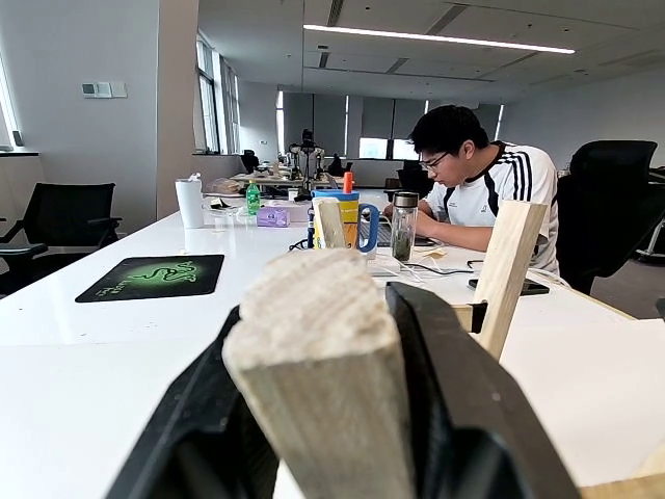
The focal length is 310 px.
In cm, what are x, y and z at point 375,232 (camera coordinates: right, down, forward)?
(7.4, -8.0, 63.0)

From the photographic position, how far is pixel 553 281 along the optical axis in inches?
27.59

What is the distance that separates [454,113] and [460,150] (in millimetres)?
111

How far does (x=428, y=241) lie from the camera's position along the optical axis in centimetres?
100.2

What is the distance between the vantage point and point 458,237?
98.5cm

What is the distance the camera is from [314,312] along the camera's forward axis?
0.202 feet

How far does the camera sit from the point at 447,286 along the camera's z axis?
26.05 inches

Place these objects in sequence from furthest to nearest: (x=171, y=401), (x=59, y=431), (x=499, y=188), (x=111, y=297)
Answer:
(x=499, y=188)
(x=111, y=297)
(x=59, y=431)
(x=171, y=401)

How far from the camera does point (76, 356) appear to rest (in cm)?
40.6

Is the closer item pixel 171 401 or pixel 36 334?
pixel 171 401

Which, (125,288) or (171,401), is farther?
(125,288)

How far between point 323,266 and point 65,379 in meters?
0.445

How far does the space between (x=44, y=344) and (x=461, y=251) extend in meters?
0.926

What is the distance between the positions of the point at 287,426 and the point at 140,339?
47.8cm

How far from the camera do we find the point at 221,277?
2.200 feet

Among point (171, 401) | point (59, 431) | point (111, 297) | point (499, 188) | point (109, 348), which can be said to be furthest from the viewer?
point (499, 188)

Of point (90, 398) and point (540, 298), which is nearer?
point (90, 398)

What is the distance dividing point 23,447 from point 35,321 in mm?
288

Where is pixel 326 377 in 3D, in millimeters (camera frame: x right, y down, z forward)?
(-2, 18, 55)

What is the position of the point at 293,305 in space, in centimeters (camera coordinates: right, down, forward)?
(-0.9, 0.7, 6.4)

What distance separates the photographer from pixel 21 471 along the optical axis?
0.255 meters

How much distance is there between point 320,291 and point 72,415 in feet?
1.281

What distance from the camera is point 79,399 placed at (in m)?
0.336
